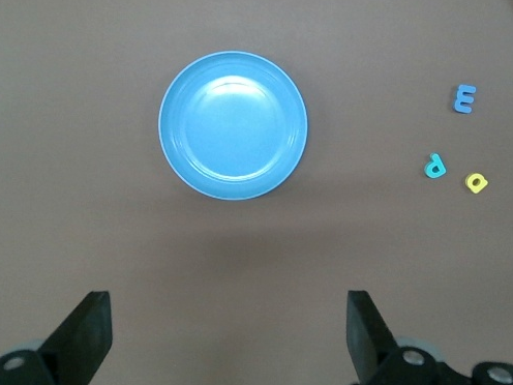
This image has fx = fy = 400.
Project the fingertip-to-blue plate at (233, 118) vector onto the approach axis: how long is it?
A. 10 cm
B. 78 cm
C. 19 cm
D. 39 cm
D.

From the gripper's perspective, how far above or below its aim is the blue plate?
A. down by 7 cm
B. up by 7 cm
B.

